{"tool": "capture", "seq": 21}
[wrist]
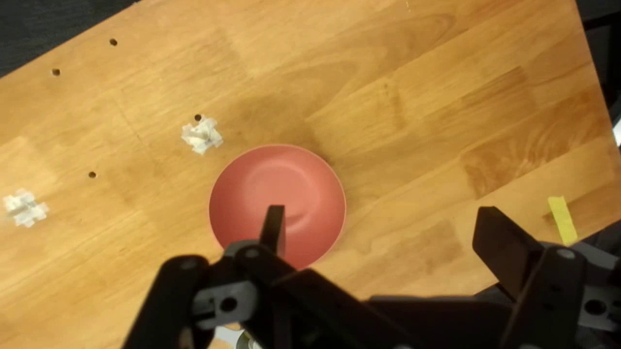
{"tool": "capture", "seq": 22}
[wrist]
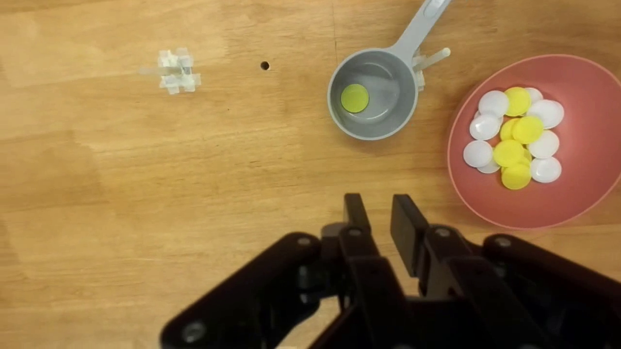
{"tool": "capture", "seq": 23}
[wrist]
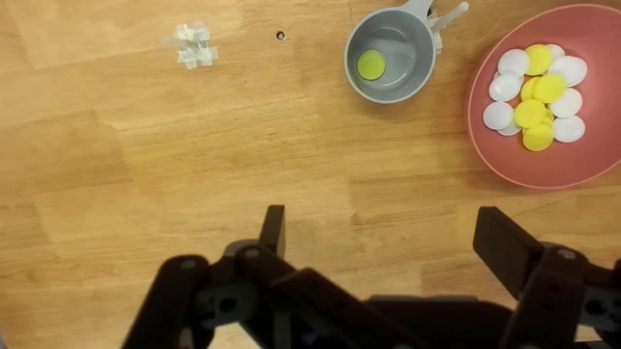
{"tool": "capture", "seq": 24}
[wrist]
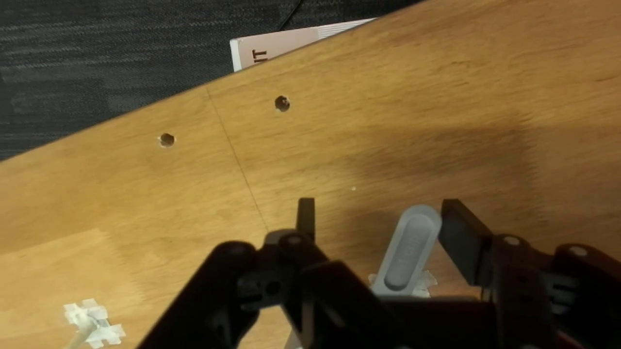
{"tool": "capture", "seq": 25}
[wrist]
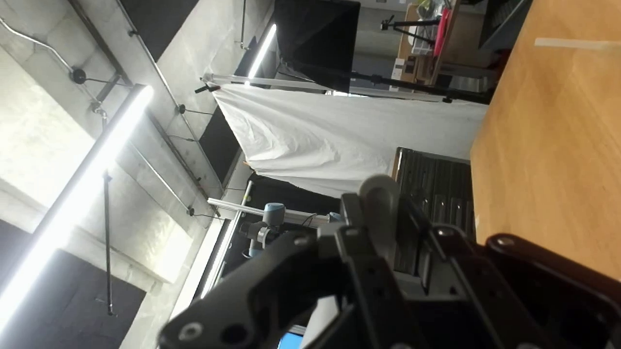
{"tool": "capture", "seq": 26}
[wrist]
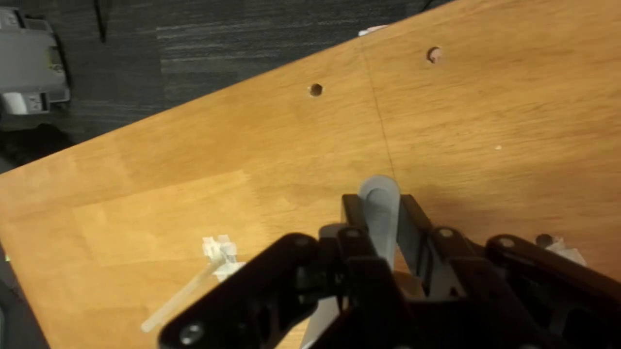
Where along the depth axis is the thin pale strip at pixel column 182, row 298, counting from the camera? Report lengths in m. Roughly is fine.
roughly 0.28 m
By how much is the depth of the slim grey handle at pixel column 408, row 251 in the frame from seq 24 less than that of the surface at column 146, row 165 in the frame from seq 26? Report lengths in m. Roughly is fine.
0.17 m
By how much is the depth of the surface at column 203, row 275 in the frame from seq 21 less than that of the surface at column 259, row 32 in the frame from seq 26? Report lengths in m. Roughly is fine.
0.93 m
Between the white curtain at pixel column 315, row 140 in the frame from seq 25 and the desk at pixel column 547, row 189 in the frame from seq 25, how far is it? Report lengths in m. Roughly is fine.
roughly 2.02 m
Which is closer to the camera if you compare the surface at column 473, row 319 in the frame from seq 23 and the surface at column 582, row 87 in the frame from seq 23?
the surface at column 473, row 319 in the frame from seq 23
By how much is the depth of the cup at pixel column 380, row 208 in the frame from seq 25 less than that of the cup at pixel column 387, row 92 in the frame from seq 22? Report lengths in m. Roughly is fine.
0.23 m
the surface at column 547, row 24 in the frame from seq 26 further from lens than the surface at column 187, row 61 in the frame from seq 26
nope
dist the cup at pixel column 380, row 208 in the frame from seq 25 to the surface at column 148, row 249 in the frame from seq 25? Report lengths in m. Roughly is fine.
roughly 4.32 m
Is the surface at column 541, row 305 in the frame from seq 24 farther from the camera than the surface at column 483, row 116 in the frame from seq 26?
nope
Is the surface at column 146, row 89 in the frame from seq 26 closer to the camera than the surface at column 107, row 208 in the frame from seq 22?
nope
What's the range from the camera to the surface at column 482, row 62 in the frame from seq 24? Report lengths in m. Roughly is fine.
roughly 0.19 m
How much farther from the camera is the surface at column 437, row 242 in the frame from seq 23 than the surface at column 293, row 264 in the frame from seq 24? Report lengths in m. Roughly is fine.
0.34 m
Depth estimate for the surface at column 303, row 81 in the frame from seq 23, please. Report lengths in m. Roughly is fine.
roughly 0.40 m
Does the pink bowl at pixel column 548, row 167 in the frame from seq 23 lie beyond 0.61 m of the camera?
nope
